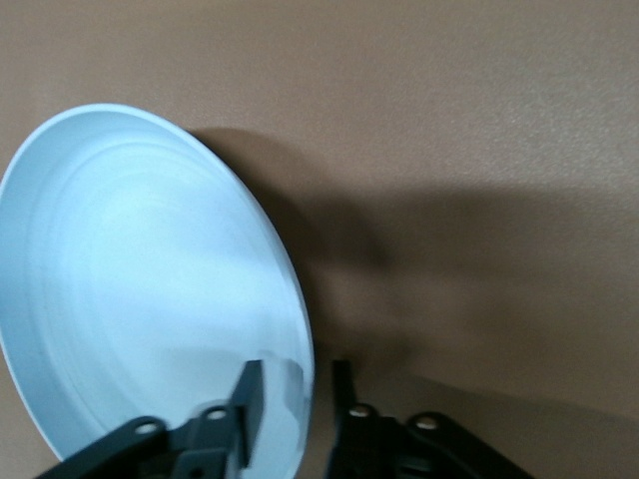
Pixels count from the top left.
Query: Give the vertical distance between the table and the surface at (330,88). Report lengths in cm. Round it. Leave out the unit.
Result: 0
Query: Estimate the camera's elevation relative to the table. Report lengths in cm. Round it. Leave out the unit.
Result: 15
